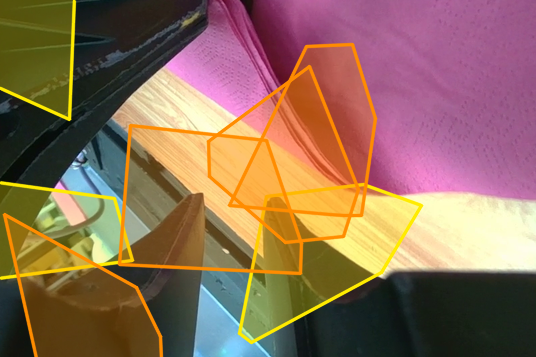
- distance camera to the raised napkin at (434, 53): 12.9cm
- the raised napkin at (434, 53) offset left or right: 6.1cm to the right
